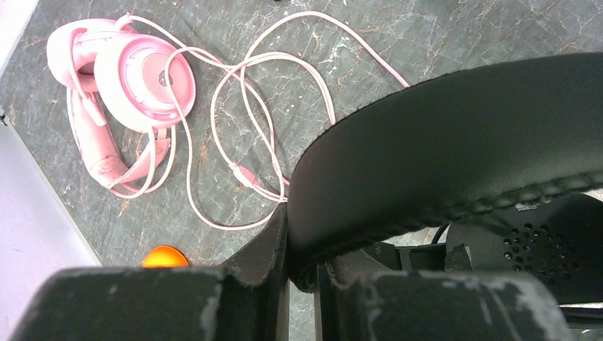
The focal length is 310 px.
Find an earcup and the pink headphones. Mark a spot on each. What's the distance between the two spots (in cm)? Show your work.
Earcup: at (132, 81), depth ≈ 30.5 cm
Pink headphones: at (107, 60), depth ≈ 29.8 cm
Offset across the image ≈ 2.8 cm
Depth offset = 30.5 - 29.8 = 0.7 cm
Straight-line distance = √(offset across the image² + depth offset²) = √(2.8² + 0.7²) = 2.9 cm
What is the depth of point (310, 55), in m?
0.328
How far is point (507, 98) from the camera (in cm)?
6.2
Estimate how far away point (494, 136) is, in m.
0.061
